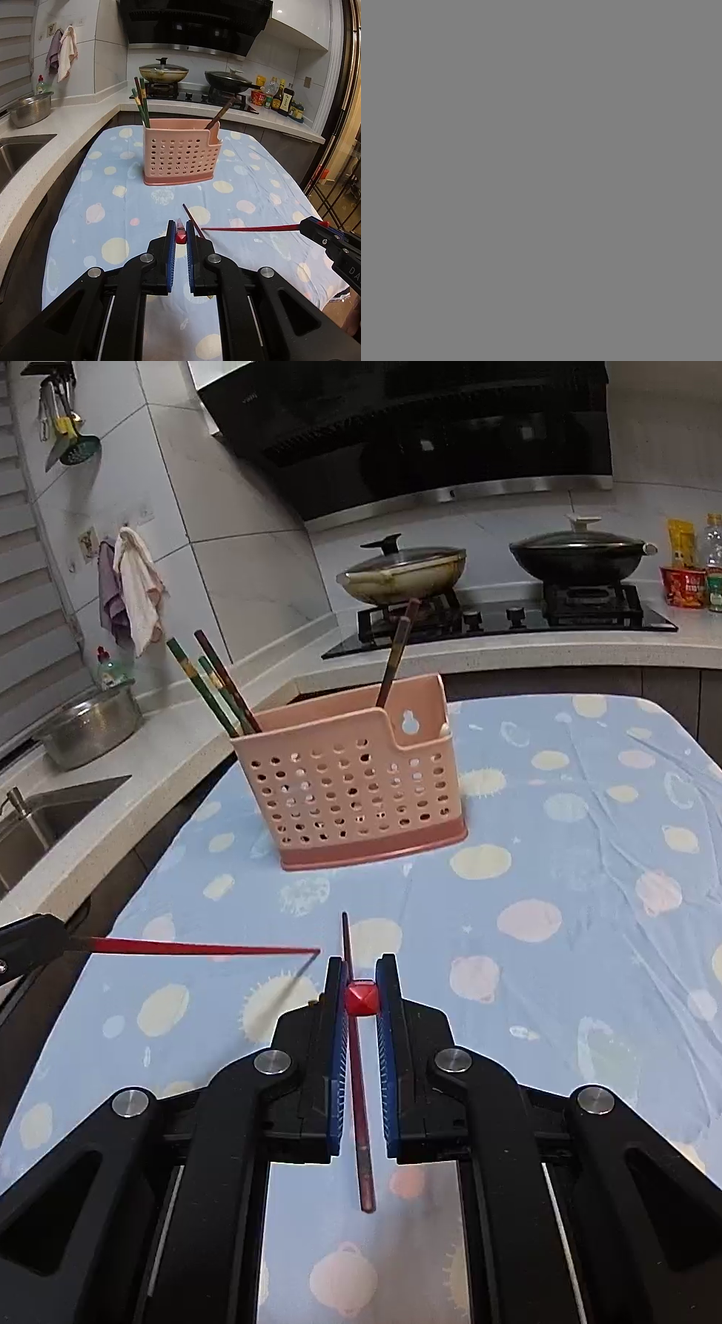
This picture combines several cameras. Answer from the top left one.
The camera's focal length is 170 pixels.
Q: Need the farther of pixel x=173, y=320 and pixel x=89, y=187 from the camera.
A: pixel x=89, y=187
Q: Pick the nearer of pixel x=278, y=65 and pixel x=252, y=142.
A: pixel x=252, y=142
Q: Let me check the distance from pixel x=89, y=187 to pixel x=199, y=86. No need to be exact.
A: approx. 1208 mm
Q: Pixel x=199, y=86 and pixel x=248, y=282: which is further from the camera?
A: pixel x=199, y=86
Q: quick q: pixel x=260, y=240 under 700 mm from the cam? (Y/N)
A: Y
Q: How far does pixel x=252, y=142 sit from pixel x=278, y=65? No need to be exact.
A: approx. 1047 mm
